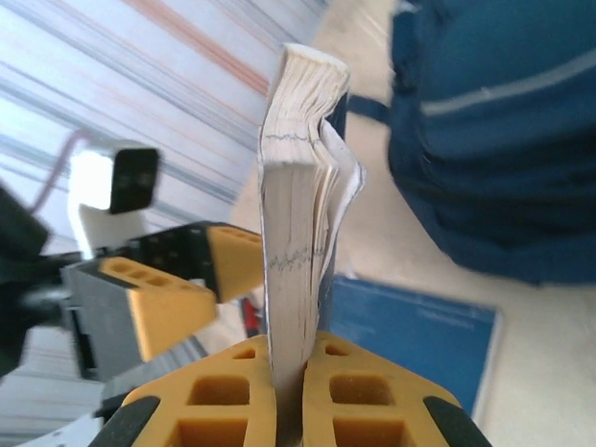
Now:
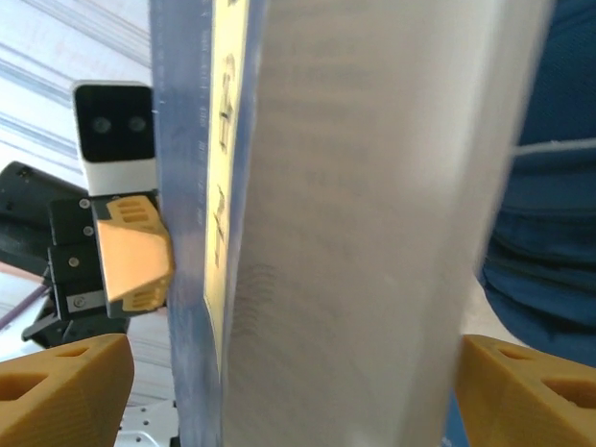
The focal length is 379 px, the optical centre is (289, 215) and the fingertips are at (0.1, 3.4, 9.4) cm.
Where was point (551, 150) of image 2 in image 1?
[485, 98]
